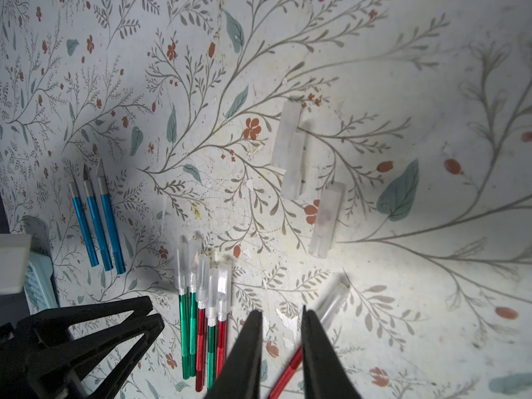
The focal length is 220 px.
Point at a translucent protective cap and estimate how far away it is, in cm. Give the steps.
Pixel: (224, 285)
Endpoints: (222, 320), (225, 263)
Apparent span = √((225 - 222)² + (320 - 263)²) = 57 px
Real span ≈ 5.1 cm
Depth = focal length · real span / apparent span = 220 · 5.1 / 57 = 19.7 cm
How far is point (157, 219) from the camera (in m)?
0.24
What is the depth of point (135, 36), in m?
0.21
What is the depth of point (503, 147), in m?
0.10
